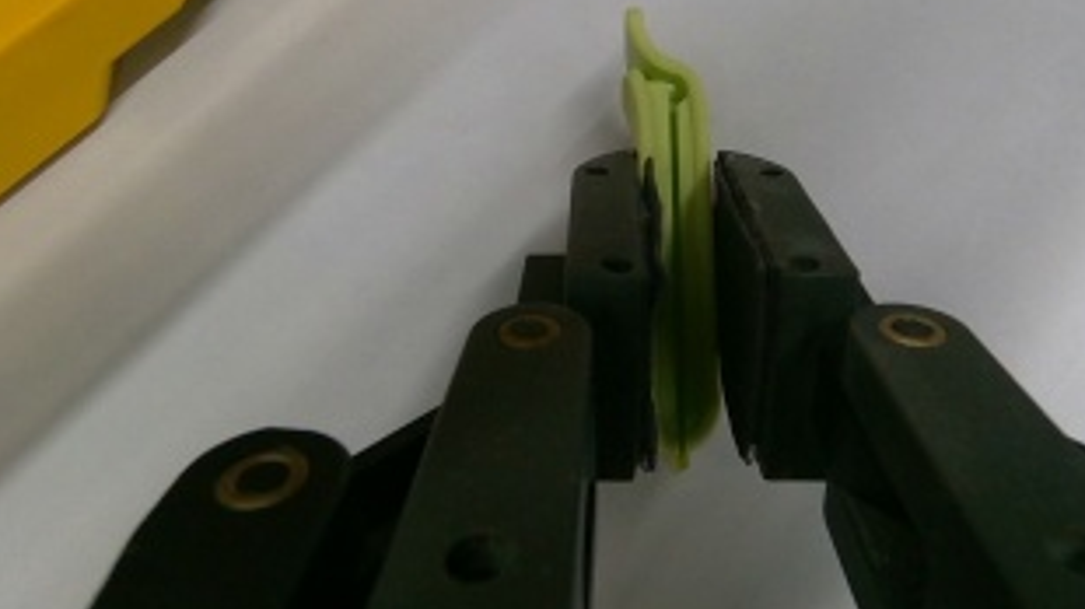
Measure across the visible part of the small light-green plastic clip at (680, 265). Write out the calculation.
Physical size ≈ 4.9 cm
Endpoints: (661, 51), (696, 442)
Size in the image = sqrt((696 - 661)^2 + (442 - 51)^2) = 393 px
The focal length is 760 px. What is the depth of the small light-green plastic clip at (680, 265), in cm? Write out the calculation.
Distance = focal length * physical size / size in the image = 760 * 4.9 / 393 = 9.5 cm
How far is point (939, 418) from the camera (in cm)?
6.1
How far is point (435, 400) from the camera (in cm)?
11.8
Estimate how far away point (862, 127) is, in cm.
13.0
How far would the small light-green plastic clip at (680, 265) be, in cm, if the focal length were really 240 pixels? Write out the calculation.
Distance = focal length * physical size / size in the image = 240 * 4.9 / 393 = 3.0 cm
